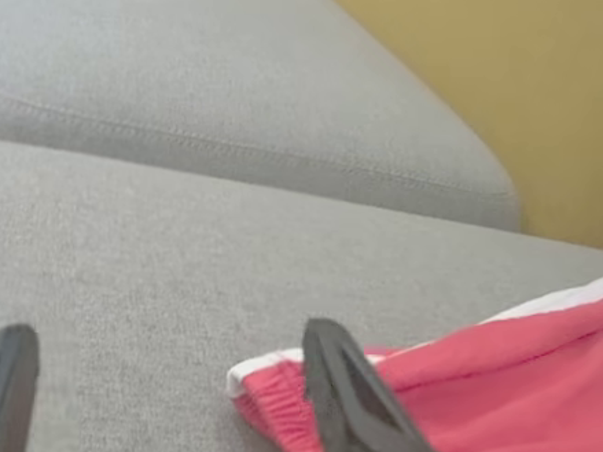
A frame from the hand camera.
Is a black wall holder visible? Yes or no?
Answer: no
Find the grey sofa seat and give the pixel.
Answer: (166, 51)
